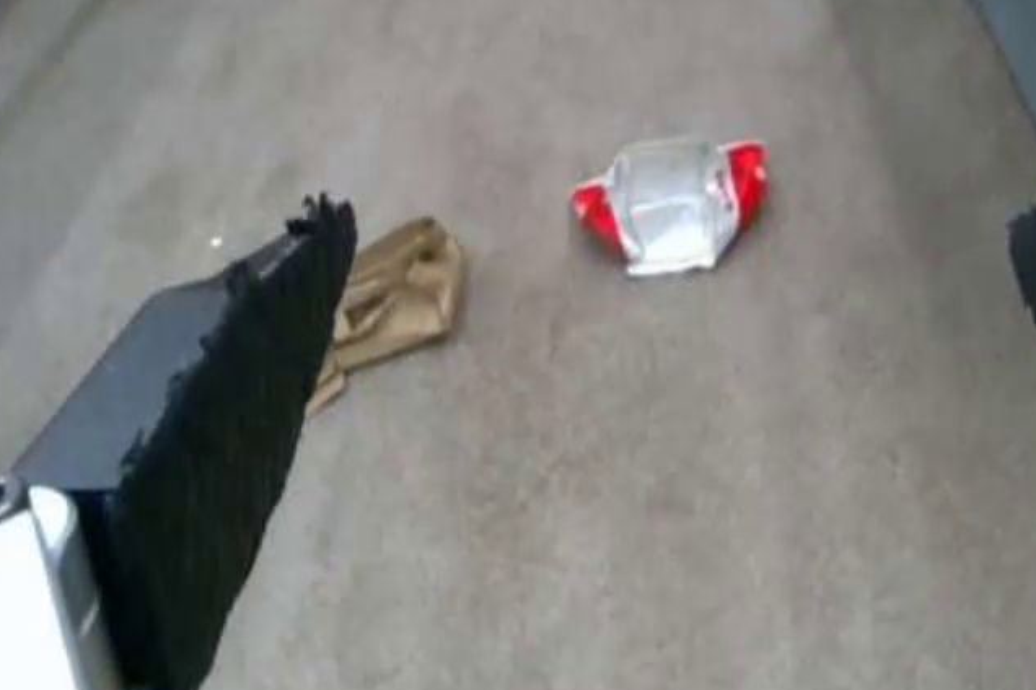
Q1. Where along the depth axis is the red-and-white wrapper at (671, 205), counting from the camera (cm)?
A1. About 61.7 cm.

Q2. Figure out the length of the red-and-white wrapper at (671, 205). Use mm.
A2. About 152 mm, I think.

